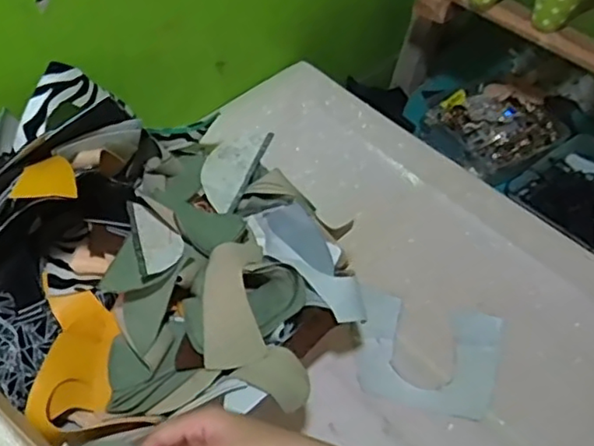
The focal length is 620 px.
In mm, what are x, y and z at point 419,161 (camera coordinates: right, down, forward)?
(141, -75, 811)

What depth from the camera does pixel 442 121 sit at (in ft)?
3.24

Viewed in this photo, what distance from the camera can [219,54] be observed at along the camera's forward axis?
0.78 m

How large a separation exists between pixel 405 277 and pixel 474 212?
11.6 centimetres

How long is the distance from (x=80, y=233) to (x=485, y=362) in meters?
0.43

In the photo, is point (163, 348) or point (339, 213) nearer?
point (163, 348)

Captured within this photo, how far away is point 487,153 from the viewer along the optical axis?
0.97 meters

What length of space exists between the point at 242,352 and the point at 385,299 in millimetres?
235

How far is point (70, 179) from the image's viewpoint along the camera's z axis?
0.48 meters

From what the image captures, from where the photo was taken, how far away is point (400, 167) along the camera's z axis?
0.81 metres

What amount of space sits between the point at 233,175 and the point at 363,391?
25.4 centimetres

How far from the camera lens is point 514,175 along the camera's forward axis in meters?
0.97

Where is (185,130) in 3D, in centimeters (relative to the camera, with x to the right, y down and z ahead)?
(-12.7, -10.3, 68.5)

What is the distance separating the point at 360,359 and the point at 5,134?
1.392 ft

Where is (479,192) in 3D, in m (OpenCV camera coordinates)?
(0.203, -0.034, 0.785)

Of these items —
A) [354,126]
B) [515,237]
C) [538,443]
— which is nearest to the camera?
[538,443]

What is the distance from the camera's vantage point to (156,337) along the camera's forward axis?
1.778 ft

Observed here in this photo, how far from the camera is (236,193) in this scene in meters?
0.64

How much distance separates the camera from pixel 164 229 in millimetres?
578

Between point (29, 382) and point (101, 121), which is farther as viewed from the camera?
point (101, 121)

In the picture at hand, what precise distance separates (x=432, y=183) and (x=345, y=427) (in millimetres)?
321

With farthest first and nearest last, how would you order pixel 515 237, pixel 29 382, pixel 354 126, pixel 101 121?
pixel 354 126 > pixel 515 237 > pixel 101 121 > pixel 29 382

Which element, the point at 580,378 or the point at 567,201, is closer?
the point at 580,378
